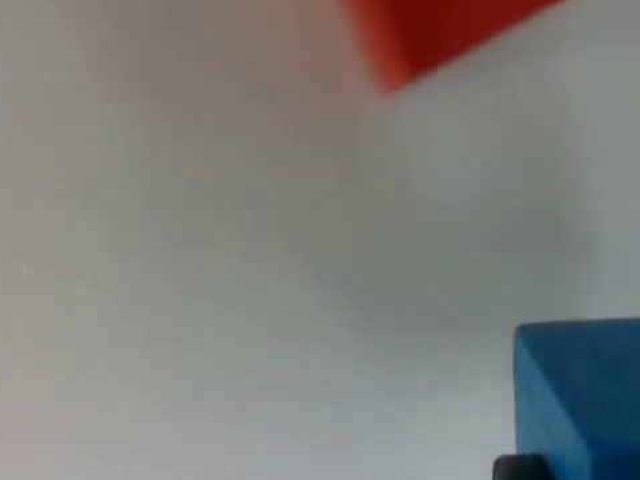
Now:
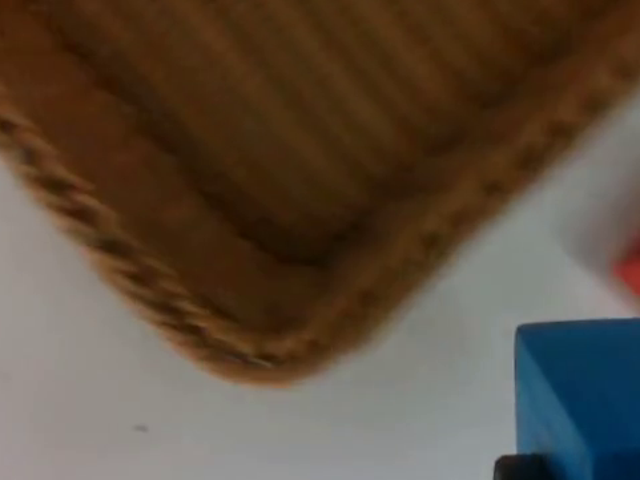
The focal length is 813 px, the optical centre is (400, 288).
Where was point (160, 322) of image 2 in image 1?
out of view
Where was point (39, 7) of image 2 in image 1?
out of view
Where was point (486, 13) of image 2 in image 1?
out of view
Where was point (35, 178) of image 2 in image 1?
out of view
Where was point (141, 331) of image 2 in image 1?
out of view
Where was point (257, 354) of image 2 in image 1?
out of view
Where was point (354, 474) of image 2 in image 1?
out of view
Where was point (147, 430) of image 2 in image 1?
out of view
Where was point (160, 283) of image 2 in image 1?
out of view
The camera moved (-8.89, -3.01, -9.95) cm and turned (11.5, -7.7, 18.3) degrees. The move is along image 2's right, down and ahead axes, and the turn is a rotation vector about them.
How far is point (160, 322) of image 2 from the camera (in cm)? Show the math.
In image 1: out of view, so can't triangulate
Estimated depth ≈ 22.6 cm
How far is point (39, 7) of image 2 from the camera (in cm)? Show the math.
In image 1: out of view, so can't triangulate
Estimated depth ≈ 28.8 cm
